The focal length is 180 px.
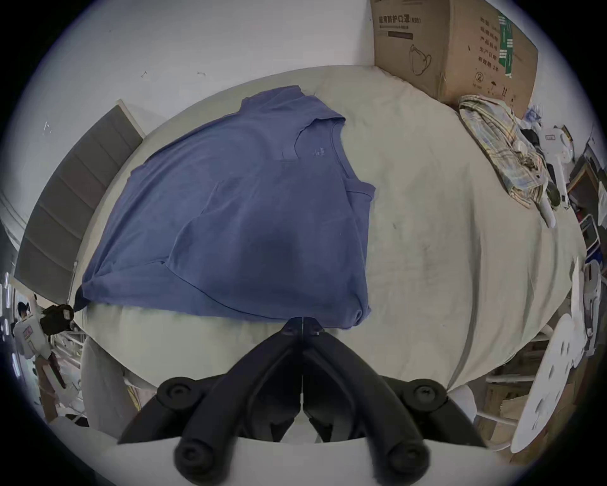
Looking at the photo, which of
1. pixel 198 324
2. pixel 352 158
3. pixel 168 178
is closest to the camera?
pixel 198 324

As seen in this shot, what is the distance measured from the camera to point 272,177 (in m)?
0.213

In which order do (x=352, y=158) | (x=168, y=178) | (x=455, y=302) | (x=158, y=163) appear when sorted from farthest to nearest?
(x=158, y=163) → (x=168, y=178) → (x=352, y=158) → (x=455, y=302)

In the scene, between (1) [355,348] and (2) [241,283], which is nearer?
(1) [355,348]

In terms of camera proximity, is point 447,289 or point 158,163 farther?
point 158,163

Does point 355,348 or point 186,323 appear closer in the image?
point 355,348

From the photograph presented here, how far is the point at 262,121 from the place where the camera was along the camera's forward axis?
324 mm

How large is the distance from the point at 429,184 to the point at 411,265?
0.119 meters

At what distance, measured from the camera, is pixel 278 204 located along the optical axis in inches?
7.47

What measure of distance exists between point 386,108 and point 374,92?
0.124 m

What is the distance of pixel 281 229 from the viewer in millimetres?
175

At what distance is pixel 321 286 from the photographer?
149 millimetres

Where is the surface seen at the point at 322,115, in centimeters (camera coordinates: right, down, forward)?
(3.7, -24.8, 29.1)

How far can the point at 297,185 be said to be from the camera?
200mm

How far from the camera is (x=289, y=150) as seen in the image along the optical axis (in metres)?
0.249

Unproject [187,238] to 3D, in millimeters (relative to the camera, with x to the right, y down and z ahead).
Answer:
(-144, -6, 193)

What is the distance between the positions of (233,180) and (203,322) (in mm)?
186

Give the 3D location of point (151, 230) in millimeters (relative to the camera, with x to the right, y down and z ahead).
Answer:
(-253, -21, 229)

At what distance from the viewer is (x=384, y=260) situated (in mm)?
156

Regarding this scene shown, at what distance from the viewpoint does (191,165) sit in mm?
291

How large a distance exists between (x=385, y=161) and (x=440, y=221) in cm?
10.8

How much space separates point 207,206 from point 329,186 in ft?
0.522

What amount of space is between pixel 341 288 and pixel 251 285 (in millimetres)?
81
